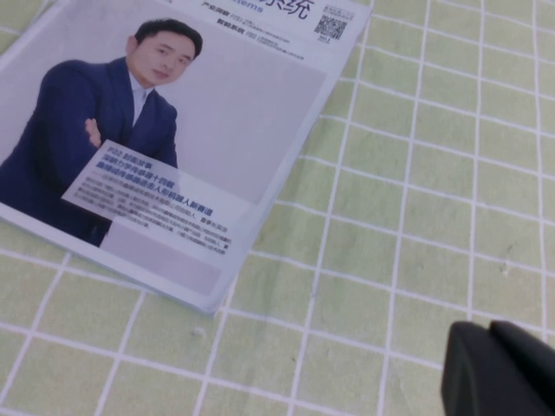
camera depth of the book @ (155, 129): 35.0 cm
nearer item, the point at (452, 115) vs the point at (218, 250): The point at (218, 250)
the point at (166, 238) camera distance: 31.3 cm
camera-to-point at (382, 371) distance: 30.0 cm
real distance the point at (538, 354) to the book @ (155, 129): 29.4 cm
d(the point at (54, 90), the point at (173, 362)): 19.8 cm
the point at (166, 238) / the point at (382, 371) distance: 14.8 cm
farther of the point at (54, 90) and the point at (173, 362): The point at (54, 90)
